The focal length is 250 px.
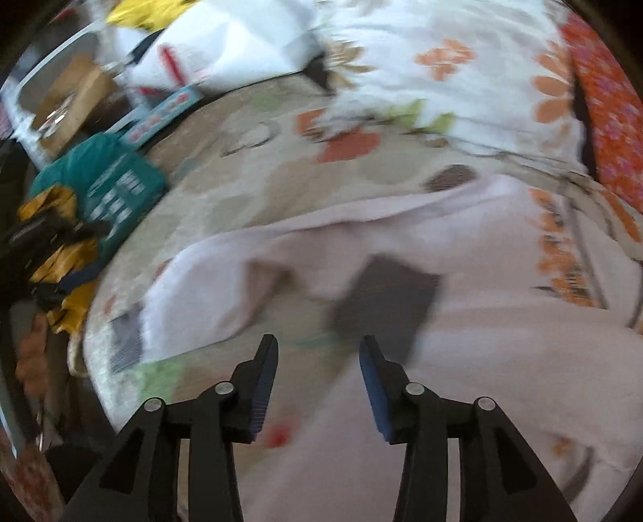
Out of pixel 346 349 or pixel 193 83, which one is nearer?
pixel 346 349

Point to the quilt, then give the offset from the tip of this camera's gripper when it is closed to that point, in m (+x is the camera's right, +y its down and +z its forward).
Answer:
[248,188], offset (-0.097, -0.157, 0.190)

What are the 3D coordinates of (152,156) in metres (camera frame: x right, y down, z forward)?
(-0.355, -0.255, 0.396)

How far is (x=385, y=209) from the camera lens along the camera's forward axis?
0.771 feet

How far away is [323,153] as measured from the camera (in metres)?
0.320

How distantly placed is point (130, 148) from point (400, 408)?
1.980 ft

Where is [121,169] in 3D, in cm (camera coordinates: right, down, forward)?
(-39.9, -21.6, 34.8)

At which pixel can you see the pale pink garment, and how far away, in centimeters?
(462, 321), 16.7 centimeters

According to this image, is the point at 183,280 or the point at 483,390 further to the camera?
the point at 183,280

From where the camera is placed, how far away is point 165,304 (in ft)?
0.789

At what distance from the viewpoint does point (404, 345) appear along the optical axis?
0.566 feet

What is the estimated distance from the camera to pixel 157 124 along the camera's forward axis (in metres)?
0.408

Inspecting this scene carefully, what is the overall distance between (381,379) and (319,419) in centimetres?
10.3

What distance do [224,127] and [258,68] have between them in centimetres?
17.3

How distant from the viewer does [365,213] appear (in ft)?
0.786

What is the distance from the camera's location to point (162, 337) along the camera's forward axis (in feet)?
0.726

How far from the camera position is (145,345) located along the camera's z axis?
22.2 cm

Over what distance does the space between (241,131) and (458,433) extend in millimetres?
544

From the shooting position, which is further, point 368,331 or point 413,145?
point 413,145
